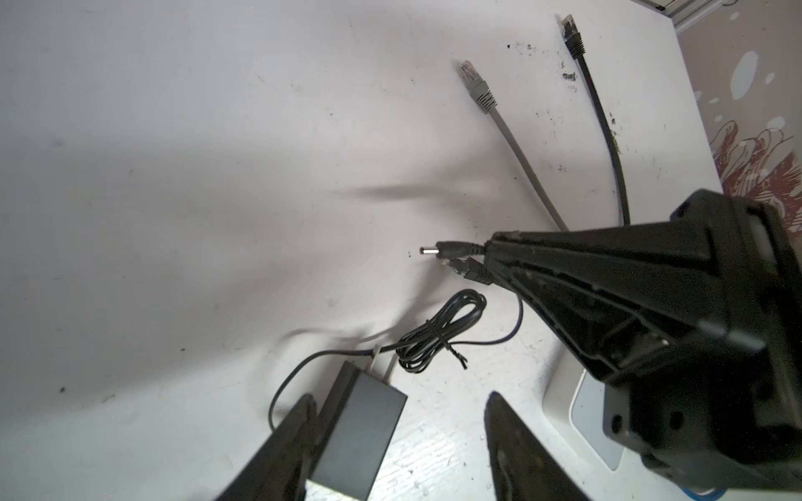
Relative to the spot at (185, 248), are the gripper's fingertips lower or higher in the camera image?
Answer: The gripper's fingertips are lower in the camera image.
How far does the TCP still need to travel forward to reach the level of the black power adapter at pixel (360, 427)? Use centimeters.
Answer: I'd say 2.6 centimeters.
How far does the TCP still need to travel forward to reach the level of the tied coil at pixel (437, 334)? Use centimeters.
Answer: I'd say 6.6 centimeters.
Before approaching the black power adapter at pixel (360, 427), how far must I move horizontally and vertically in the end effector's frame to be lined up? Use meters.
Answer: Shift 0.018 meters to the left and 0.051 meters down.
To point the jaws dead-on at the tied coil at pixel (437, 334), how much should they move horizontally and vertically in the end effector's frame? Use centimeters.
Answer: Aligning the claw with the tied coil at pixel (437, 334) in gripper coordinates takes 2.5 centimeters to the right and 3.3 centimeters down.
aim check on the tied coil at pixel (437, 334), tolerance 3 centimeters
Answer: no
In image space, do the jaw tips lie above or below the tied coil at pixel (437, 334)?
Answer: The jaw tips appear below the tied coil at pixel (437, 334) in the picture.
